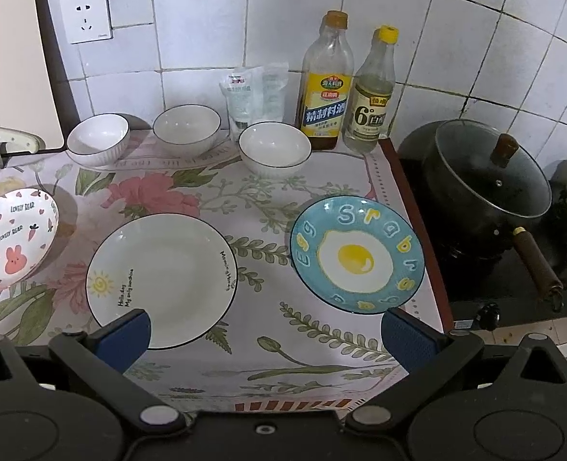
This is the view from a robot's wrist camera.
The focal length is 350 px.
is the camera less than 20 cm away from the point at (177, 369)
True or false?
false
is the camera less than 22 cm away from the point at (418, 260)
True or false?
false
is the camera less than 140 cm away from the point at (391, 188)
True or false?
true
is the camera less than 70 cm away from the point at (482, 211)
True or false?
true
